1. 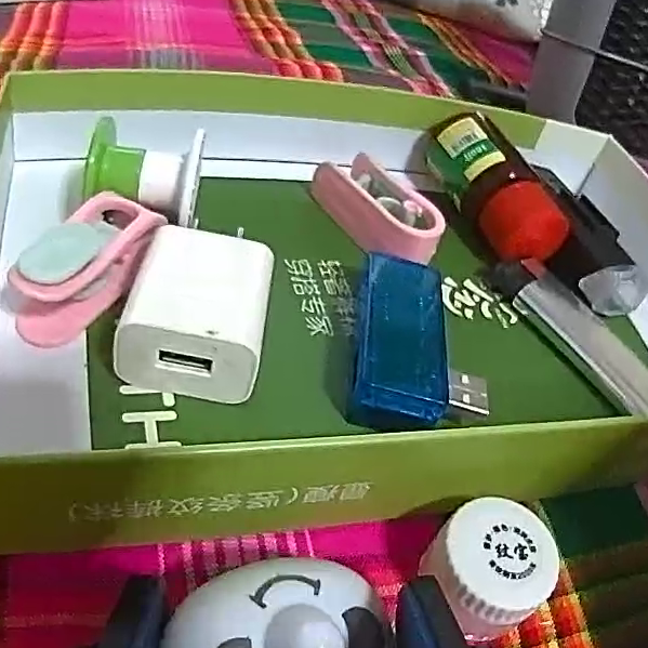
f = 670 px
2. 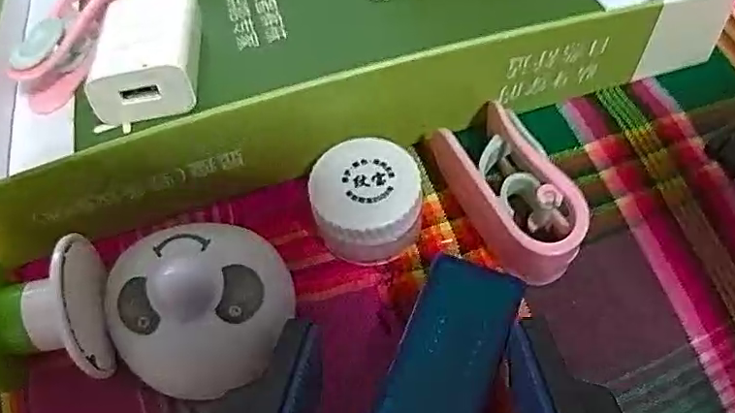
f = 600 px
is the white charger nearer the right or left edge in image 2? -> left
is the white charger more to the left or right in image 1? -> left
